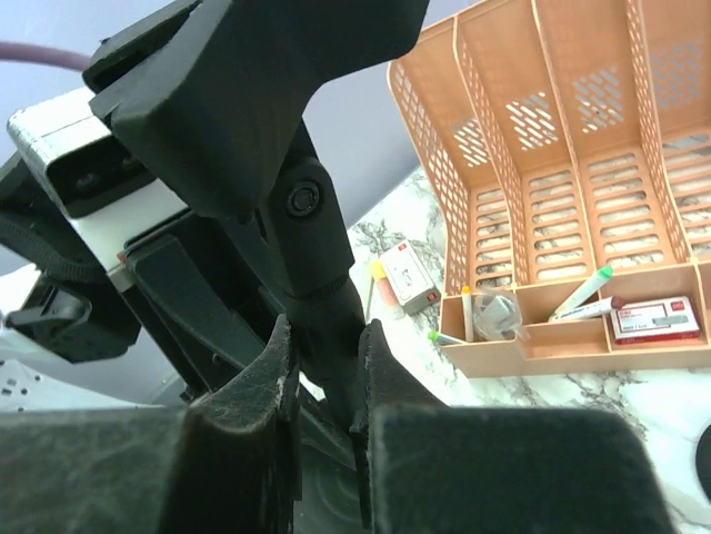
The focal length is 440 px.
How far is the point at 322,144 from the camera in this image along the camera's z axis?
76.6 centimetres

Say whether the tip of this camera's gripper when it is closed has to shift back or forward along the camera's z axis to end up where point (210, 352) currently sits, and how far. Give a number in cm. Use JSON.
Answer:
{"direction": "forward", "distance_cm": 4.9}

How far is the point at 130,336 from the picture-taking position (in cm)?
28.6

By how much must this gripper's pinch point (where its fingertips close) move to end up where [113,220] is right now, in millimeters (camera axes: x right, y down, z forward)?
(-95, -40, 29)

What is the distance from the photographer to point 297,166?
108 mm

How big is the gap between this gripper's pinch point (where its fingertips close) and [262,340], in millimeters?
50

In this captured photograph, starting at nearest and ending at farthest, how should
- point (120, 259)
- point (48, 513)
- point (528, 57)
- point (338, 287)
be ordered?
point (48, 513) → point (338, 287) → point (120, 259) → point (528, 57)

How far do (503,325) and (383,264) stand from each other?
0.273 meters

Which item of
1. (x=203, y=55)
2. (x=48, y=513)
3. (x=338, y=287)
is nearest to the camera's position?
(x=48, y=513)

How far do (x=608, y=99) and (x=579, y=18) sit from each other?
12.0 cm

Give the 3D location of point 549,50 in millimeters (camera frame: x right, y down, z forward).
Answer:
(219, -252, 496)

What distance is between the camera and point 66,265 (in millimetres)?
235

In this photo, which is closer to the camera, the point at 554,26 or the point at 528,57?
the point at 554,26

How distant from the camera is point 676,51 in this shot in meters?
0.479

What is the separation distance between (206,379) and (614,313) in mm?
416

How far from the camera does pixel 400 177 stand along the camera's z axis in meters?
0.879

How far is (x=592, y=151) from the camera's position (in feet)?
1.992

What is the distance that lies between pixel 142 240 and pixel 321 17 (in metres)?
0.125

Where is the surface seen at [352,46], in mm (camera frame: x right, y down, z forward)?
(-1, -49, 96)

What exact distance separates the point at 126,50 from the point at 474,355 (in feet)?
1.431

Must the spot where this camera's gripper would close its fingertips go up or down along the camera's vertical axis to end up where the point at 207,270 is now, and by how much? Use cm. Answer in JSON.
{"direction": "up", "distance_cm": 1.9}

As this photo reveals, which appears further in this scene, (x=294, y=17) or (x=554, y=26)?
(x=554, y=26)

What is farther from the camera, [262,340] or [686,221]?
[686,221]

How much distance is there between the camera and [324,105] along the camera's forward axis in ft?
2.405

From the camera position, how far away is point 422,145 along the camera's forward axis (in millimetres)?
550

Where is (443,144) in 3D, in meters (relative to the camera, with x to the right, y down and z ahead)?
(0.122, -0.181, 0.625)

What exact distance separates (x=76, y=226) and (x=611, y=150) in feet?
2.123
